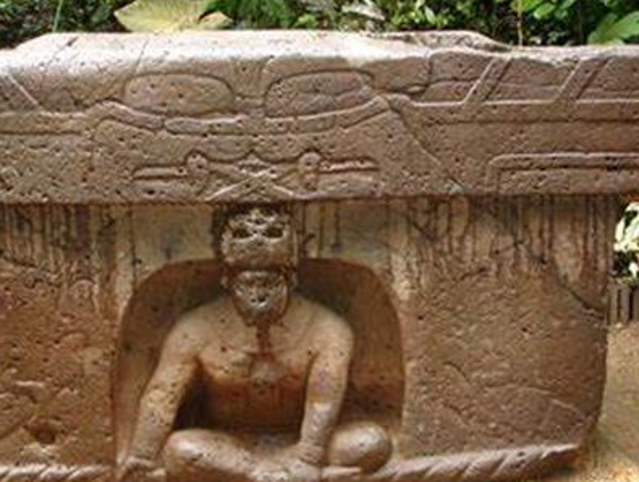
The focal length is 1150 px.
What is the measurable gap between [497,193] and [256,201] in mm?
719

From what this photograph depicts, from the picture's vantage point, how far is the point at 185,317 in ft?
11.8

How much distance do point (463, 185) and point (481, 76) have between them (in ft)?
1.05

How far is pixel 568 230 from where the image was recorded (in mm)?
3583

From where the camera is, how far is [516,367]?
3.61 meters

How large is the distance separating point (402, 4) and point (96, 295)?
3650 millimetres

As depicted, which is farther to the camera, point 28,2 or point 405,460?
point 28,2

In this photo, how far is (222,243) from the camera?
136 inches

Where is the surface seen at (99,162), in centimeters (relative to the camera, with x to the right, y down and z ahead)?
(-64, -23, 331)

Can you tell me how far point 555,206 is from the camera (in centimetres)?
357

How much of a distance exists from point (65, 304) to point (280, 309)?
66 cm

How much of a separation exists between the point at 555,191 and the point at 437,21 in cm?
331

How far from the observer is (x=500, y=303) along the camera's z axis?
3.58 metres

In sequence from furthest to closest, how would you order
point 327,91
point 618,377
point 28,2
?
1. point 28,2
2. point 618,377
3. point 327,91

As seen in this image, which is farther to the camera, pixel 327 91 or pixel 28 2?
pixel 28 2

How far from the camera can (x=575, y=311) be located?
142 inches

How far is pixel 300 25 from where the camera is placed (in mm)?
6000

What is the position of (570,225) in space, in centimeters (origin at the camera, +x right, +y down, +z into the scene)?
(78, -5, 358)

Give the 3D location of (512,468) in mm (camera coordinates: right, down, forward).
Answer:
(613, 724, 3645)

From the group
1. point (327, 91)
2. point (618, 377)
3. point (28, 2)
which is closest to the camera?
point (327, 91)

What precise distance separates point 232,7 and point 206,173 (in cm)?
250

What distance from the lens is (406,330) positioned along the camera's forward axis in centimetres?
357

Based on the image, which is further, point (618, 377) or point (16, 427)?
point (618, 377)
